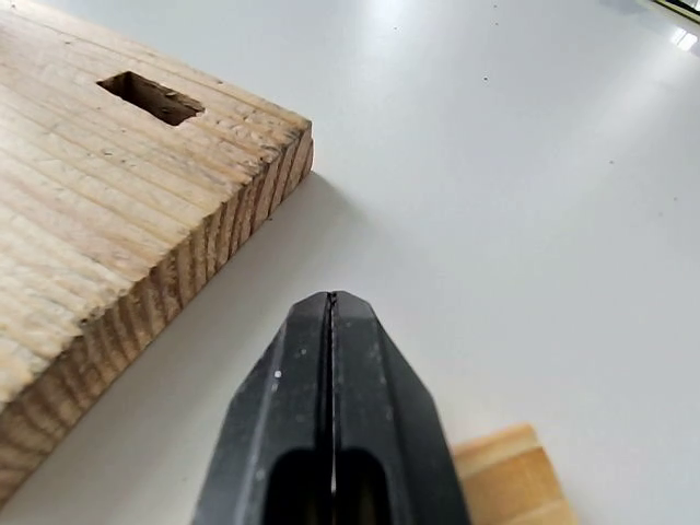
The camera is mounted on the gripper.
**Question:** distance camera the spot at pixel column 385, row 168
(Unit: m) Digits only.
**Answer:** 0.148

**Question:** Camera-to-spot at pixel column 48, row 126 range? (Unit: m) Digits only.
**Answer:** 0.103

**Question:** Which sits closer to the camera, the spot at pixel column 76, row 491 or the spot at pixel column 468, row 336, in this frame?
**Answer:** spot at pixel column 76, row 491

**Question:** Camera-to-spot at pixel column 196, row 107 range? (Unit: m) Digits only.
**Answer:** 0.122

